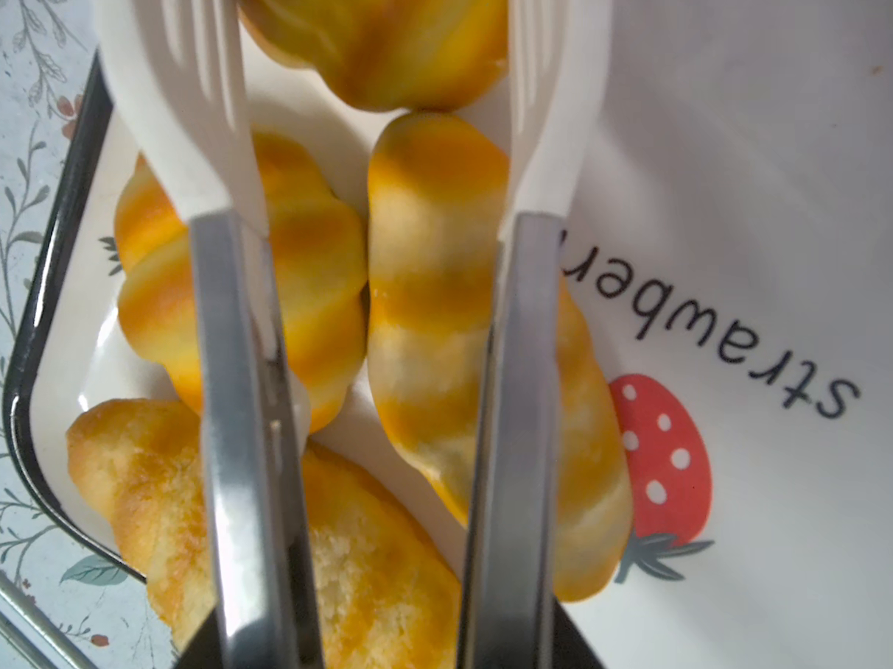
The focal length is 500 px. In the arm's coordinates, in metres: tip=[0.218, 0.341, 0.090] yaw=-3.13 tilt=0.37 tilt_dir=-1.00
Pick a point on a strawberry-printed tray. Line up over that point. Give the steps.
Strawberry-printed tray: pixel (833, 243)
Spot straight below the gripper: (413, 472)
Offset right in the image ≈ 0.108 m
Offset up in the image ≈ 0.057 m
Image right, in the arm's axes = (cos(yaw), sin(yaw)) = (cos(-3.13), sin(-3.13)) = (-1.000, -0.012)
Image up, in the arm's axes = (-sin(yaw), cos(yaw)) = (0.012, -1.000)
Move = offset right × image right + offset up × image up = 0.108 × (-1.000, -0.012) + 0.057 × (0.012, -1.000) = (-0.107, -0.058) m
Target = tip + move = (0.218, 0.341) + (-0.107, -0.058) = (0.111, 0.283) m
Length of the move = √((-0.107)² + (-0.058)²) = 0.122 m
Lined up before moving (within 0.02 m)? 0.122 ≥ 0.02, so no
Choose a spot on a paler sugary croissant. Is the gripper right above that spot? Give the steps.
Paler sugary croissant: pixel (387, 586)
Spot straight below the gripper: (413, 472)
Offset right in the image ≈ -0.007 m
Offset up in the image ≈ -0.032 m
Image right, in the arm's axes = (cos(yaw), sin(yaw)) = (cos(-3.13), sin(-3.13)) = (-1.000, -0.012)
Image up, in the arm's axes = (-sin(yaw), cos(yaw)) = (0.012, -1.000)
Move = offset right × image right + offset up × image up = -0.007 × (-1.000, -0.012) + (-0.032) × (0.012, -1.000) = (0.007, 0.032) m
Target = tip + move = (0.218, 0.341) + (0.007, 0.032) = (0.225, 0.373) m
Length of the move = √(0.007² + 0.032²) = 0.033 m
Lined up (within 0.02 m)? 0.033 ≥ 0.02, so no
